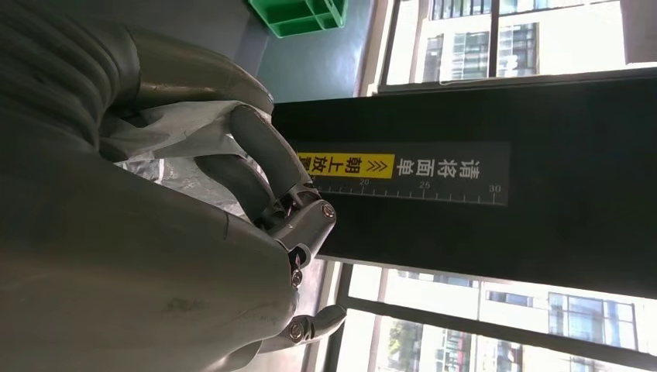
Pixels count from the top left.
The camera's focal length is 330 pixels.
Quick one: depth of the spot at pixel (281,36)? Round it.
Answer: About 49cm
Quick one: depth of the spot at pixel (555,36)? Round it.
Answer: About 265cm
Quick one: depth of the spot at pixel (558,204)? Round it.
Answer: About 22cm
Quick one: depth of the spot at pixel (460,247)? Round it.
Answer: About 24cm
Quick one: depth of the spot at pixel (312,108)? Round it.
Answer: About 32cm
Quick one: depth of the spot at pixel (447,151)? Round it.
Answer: About 26cm
